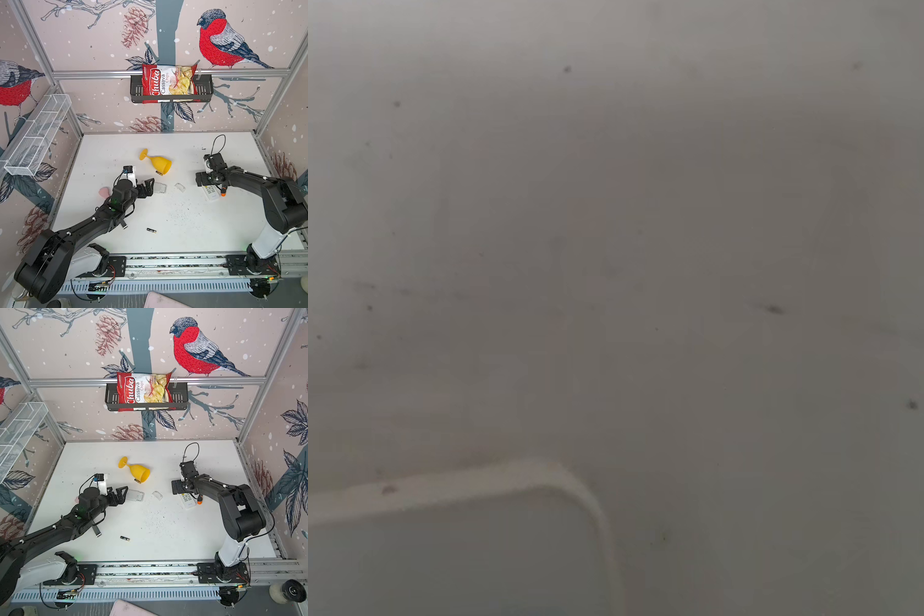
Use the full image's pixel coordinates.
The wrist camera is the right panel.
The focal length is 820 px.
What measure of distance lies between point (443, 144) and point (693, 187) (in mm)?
36

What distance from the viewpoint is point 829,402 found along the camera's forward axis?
0.128m

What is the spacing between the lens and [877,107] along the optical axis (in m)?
0.127

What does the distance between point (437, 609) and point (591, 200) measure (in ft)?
0.180

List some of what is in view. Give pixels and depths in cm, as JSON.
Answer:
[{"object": "face-up remote", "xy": [381, 563], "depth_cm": 10.3}]

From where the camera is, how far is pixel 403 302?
0.378 feet

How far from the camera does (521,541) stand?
10.5 cm

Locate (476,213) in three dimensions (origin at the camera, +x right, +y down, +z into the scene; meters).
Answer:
(-0.020, -0.013, 0.116)

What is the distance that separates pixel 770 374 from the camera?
0.414 ft

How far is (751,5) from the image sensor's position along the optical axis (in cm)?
12.3

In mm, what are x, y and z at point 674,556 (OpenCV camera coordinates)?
(6, 32, 125)

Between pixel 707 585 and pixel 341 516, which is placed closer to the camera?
pixel 341 516

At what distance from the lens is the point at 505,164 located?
11.7cm

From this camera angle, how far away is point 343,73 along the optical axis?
11.1 cm

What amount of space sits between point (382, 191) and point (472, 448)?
0.121ft

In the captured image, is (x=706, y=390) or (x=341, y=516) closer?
(x=341, y=516)

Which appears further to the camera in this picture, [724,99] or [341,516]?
[724,99]
